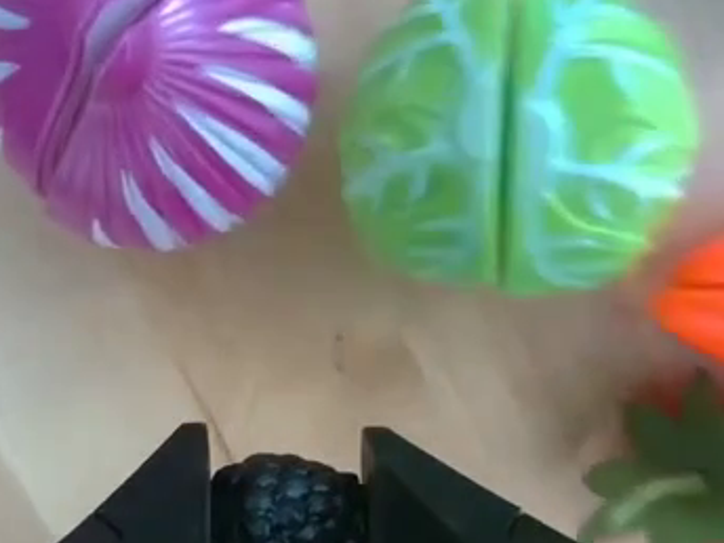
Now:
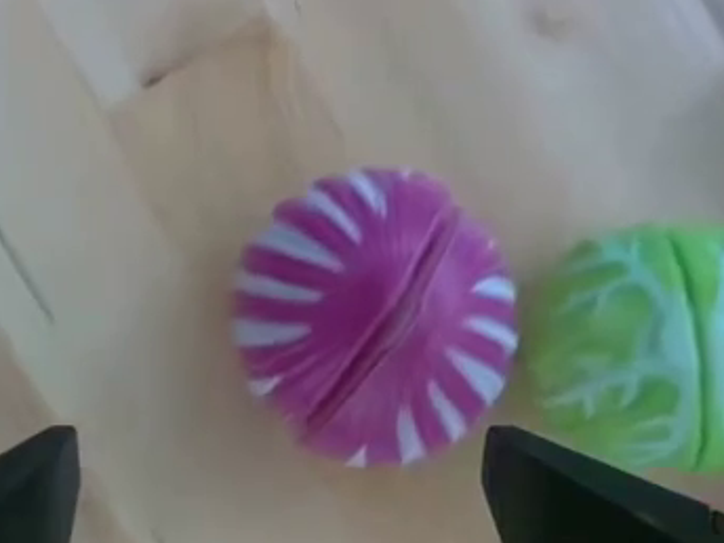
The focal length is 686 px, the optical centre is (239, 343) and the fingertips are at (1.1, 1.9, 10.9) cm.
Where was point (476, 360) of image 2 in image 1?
[221, 122]
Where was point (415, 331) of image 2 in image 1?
[115, 68]
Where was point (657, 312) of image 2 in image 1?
[463, 82]
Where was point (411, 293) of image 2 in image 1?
[124, 24]
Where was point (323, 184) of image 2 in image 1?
out of view
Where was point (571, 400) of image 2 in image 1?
[358, 190]
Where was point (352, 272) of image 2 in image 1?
out of view
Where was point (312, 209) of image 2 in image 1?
out of view
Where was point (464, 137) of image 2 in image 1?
out of view
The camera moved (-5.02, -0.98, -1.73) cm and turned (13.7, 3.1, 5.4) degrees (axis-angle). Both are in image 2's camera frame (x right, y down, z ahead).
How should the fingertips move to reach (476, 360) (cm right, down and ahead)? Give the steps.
In image 1: (221, 122)
Lens distortion: small
Without the rotation = (221, 122) rotated by (-13.7, -3.1, -5.4) degrees = (173, 297)
Shift in x = 173 − 476 = -303 px
Pixels from centre = 173 − 239 = -66 px
Depth = (focal length × move right − pixels from centre × move ahead) ÷ shift = (686 × (-5.02) − (-66) × (-1.73)) ÷ (-303) = (-3443.72 − 114.18) ÷ (-303) = -3557.9 ÷ (-303) = 11.7 cm
Right of the camera = (x − centre x) × depth ÷ focal length = (476 − 239) × 11.7 ÷ 686 = 4.0 cm
Down from the camera = (y − centre y) × depth ÷ focal length = (360 − 343) × 11.7 ÷ 686 = 0.3 cm
Offset = (right, down, depth) − fingertips = (4.0, 0.3, 11.7) − (1.1, 1.9, 10.9) = (2.9, -1.6, 0.8) cm
Is that point where the fingertips would close? maybe
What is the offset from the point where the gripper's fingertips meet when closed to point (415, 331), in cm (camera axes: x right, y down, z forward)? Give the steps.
In image 1: (115, 68)
Lens distortion: small
Without the rotation = (115, 68) rotated by (-13.7, -3.1, -5.4) degrees = (68, 256)
Shift in x = 68 − 415 = -347 px
Pixels from centre = 68 − 239 = -171 px
Depth = (focal length × move right − pixels from centre × move ahead) ÷ shift = (686 × (-5.02) − (-171) × (-1.73)) ÷ (-347) = (-3443.72 − 295.83) ÷ (-347) = -3739.55 ÷ (-347) = 10.8 cm
Right of the camera = (x − centre x) × depth ÷ focal length = (415 − 239) × 10.8 ÷ 686 = 2.8 cm
Down from the camera = (y − centre y) × depth ÷ focal length = (331 − 343) × 10.8 ÷ 686 = -0.2 cm
Offset = (right, down, depth) − fingertips = (2.8, -0.2, 10.8) − (1.1, 1.9, 10.9) = (1.7, -2.1, -0.1) cm
Is that point where the fingertips would close? no
